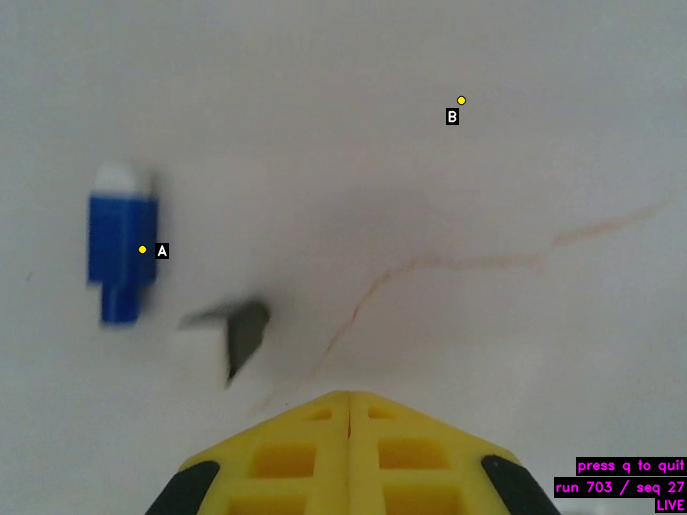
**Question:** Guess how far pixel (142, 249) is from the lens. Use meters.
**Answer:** 0.107 m

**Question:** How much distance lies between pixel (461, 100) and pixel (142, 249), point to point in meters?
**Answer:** 0.089 m

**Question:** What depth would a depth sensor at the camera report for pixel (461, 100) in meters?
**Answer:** 0.106 m

